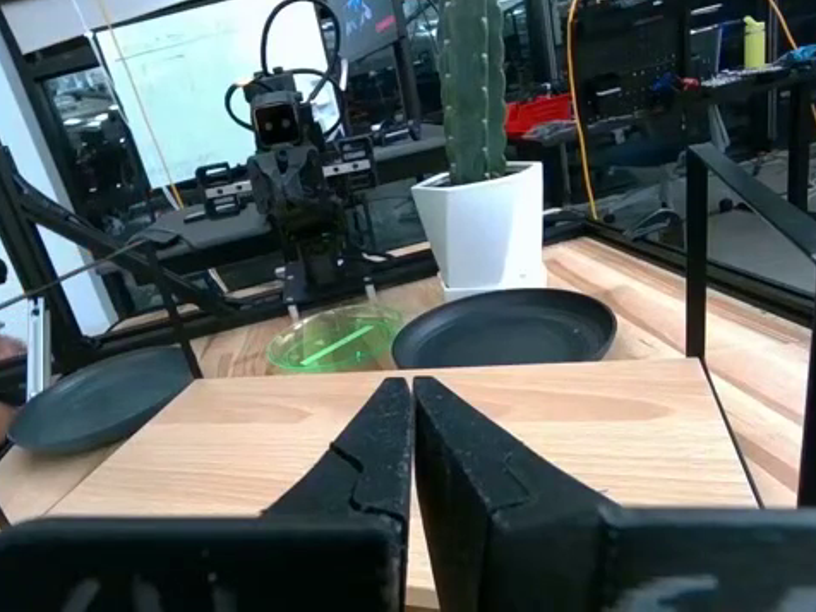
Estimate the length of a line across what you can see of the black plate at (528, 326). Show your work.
True size ≈ 19.4 cm
Edges: (402, 332), (614, 322)
Apparent size = sqrt((614 - 402)^2 + (332 - 322)^2) = 212 px
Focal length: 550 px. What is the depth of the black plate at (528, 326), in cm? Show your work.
Distance from the camera = focal length * true size / apparent size = 550 * 19.4 / 212 = 50.3 cm
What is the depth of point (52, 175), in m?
3.514
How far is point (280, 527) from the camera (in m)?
0.035
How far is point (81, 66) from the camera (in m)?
3.368
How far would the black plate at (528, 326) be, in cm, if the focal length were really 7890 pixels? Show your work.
Distance from the camera = focal length * true size / apparent size = 7890 * 19.4 / 212 = 722.0 cm
